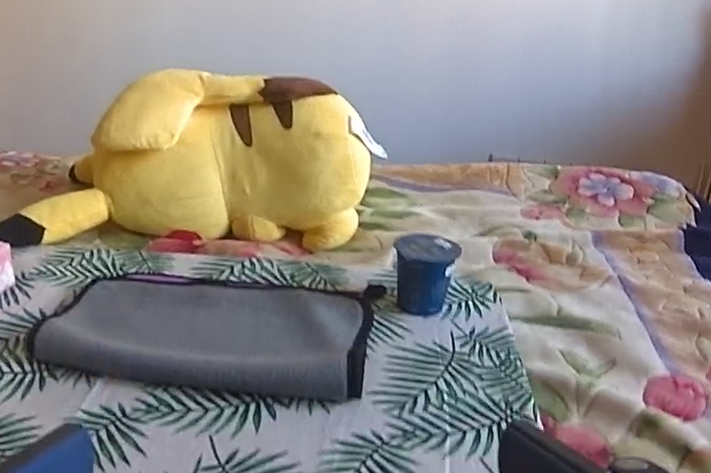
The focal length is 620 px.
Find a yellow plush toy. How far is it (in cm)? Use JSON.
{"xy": [201, 152], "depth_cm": 77.1}
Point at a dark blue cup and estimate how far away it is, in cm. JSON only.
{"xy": [427, 257], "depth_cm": 57.5}
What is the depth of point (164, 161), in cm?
75.8
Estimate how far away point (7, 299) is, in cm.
60.2
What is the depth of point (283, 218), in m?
0.792
